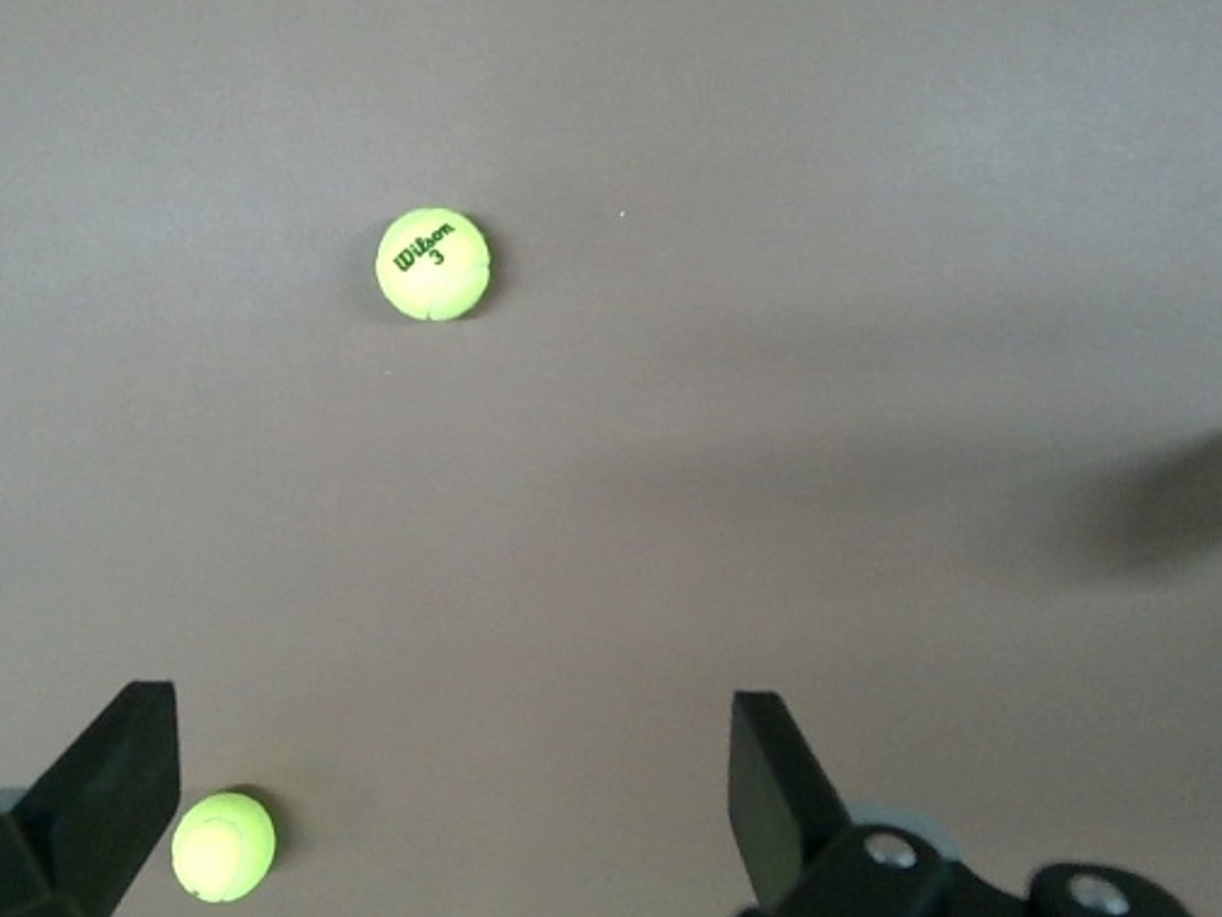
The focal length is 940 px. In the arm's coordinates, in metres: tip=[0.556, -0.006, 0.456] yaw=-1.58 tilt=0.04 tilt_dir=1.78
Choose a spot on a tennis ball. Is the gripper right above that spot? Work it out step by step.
Tennis ball: at (435, 255)
Where the gripper would land: (525, 415)
Offset right in the image ≈ -0.050 m
Offset up in the image ≈ 0.104 m
Image right, in the arm's axes = (cos(yaw), sin(yaw)) = (cos(-1.58), sin(-1.58)) = (-0.009, -1.000)
Image up, in the arm's axes = (-sin(yaw), cos(yaw)) = (1.000, -0.009)
Move = offset right * image right + offset up * image up = -0.050 * (-0.009, -1.000) + 0.104 * (1.000, -0.009) = (0.104, 0.049) m
Goal = tip + move = (0.556, -0.006) + (0.104, 0.049) = (0.660, 0.043) m
Distance to move = sqrt(0.104^2 + 0.049^2) = 0.115 m
Lined up (within 0.02 m)? 0.115 >= 0.02, so no
